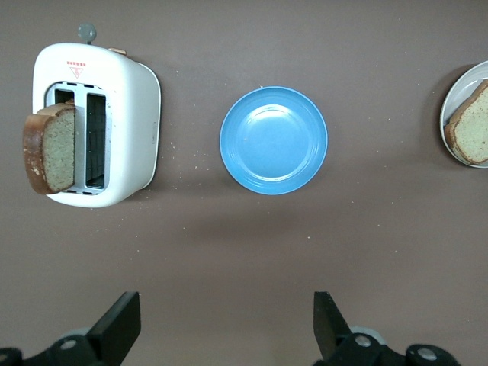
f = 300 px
The bread slice near (48, 129) and the white toaster near (114, 91) sit about 0.095 m from each other.
